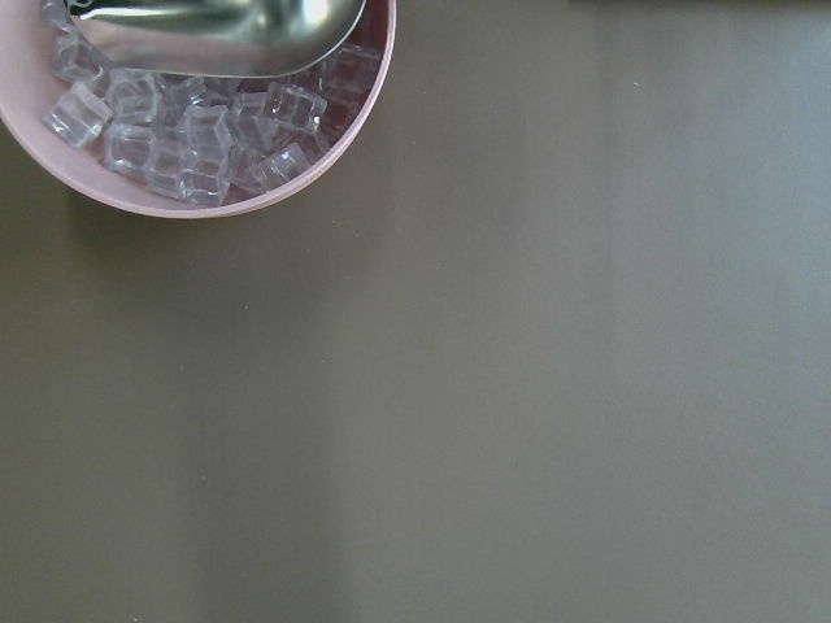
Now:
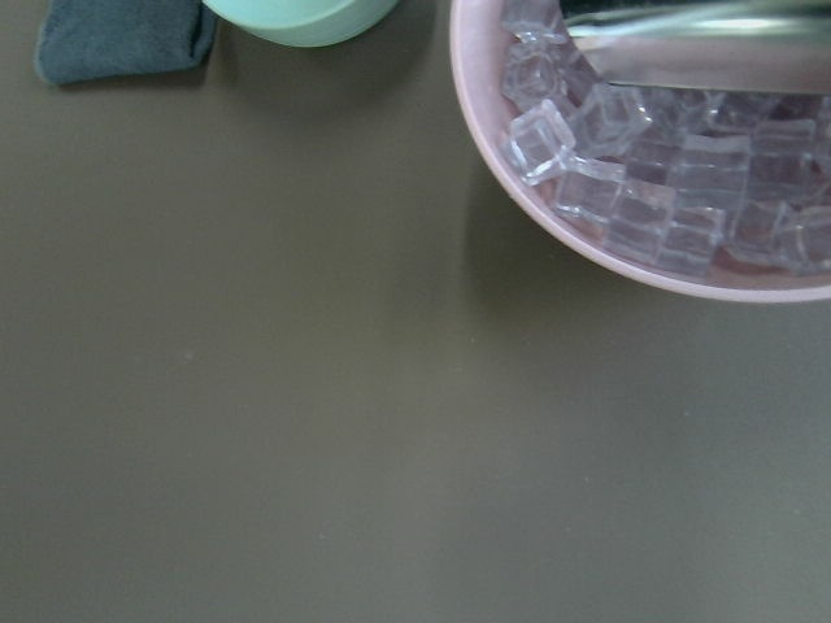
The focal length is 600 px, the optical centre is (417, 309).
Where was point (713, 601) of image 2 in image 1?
[280, 433]
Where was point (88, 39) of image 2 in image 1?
out of view
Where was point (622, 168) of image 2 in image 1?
[152, 130]
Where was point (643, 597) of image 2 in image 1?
[234, 442]
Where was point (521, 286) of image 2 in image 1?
[119, 228]
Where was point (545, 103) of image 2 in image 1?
[78, 83]
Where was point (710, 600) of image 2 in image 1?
[278, 433]
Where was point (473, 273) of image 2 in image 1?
[79, 221]
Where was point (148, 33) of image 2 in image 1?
out of view
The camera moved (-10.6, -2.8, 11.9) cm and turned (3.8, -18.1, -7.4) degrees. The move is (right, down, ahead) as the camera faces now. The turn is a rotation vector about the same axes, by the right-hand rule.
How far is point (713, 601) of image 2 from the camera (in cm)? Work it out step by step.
Match in image 1: (280, 433)
Lens distortion: small
With the camera's turn undone = (280, 433) rotated by (-3.8, 18.1, 7.4) degrees = (454, 465)
Parallax in x = 454 - 713 = -259 px
Pixels from centre = 454 - 417 = 37 px
Depth = (focal length · move right - pixels from centre · move ahead) / parallax = (600 · (-10.6) - 37 · 11.9) / (-259) = (-6360 - 440.3) / (-259) = -6800.3 / (-259) = 26.3 cm
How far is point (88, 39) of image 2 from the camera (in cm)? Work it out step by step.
Match in image 1: out of view, so can't triangulate
Depth ≈ 38.3 cm
